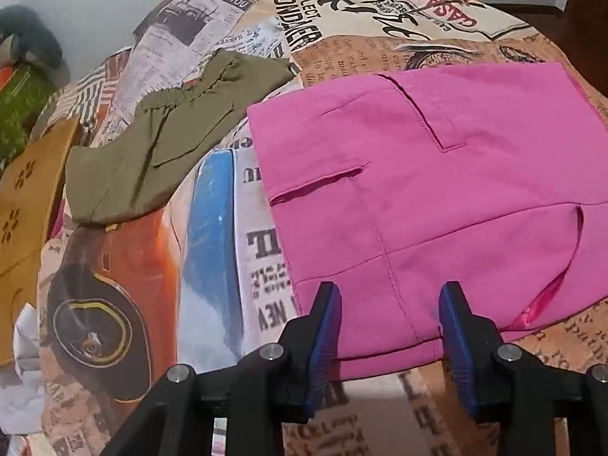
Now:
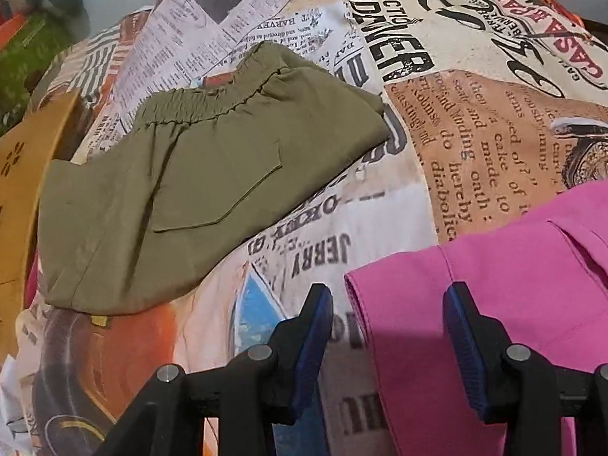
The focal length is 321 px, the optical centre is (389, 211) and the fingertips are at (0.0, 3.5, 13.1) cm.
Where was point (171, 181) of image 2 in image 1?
[163, 138]
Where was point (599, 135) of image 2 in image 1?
[440, 50]
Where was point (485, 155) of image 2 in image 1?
[341, 67]
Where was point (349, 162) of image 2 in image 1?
[270, 94]
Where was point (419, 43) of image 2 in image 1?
[316, 27]
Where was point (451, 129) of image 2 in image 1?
[321, 59]
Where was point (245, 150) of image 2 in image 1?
[212, 110]
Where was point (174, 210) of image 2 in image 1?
[166, 151]
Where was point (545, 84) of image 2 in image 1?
[414, 35]
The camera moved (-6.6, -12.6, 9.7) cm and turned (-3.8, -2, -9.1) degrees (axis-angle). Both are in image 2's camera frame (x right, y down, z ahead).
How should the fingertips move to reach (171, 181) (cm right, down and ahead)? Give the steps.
Match in image 1: (163, 138)
Lens distortion: too large to triangulate
Depth ≈ 21.6 cm
Right of the camera ≈ -17.7 cm
Down from the camera ≈ -2.4 cm
From the fingertips = (right, down, depth) - fingertips = (-17.7, -2.4, 21.6) - (0.0, 3.5, 13.1) = (-17.7, -5.9, 8.5) cm
Between the fingers? no
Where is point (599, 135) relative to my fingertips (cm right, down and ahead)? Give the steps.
Match in image 1: (440, 50)
Lens distortion: too large to triangulate
Depth ≈ 20.5 cm
Right of the camera ≈ 16.2 cm
Down from the camera ≈ -5.9 cm
From the fingertips = (right, down, depth) - fingertips = (16.2, -5.9, 20.5) - (0.0, 3.5, 13.1) = (16.2, -9.4, 7.4) cm
Between the fingers? no
